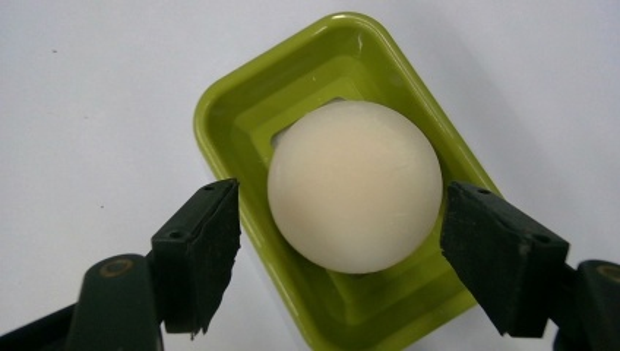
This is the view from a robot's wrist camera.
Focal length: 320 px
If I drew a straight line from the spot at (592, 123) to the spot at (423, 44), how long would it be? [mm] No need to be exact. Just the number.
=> 89
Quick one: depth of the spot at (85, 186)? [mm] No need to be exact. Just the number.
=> 170
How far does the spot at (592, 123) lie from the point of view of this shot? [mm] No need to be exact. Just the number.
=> 152
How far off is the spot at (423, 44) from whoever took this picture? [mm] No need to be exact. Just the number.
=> 164
